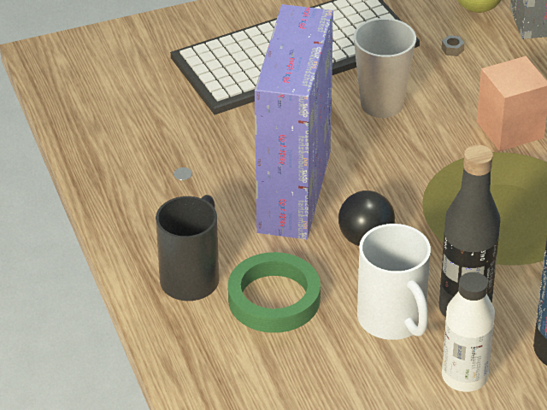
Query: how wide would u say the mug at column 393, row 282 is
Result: 0.08 m.
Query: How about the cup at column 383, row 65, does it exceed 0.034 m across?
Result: Yes.
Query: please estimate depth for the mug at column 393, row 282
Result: 2.13 m.
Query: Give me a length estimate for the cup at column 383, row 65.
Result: 0.12 m.
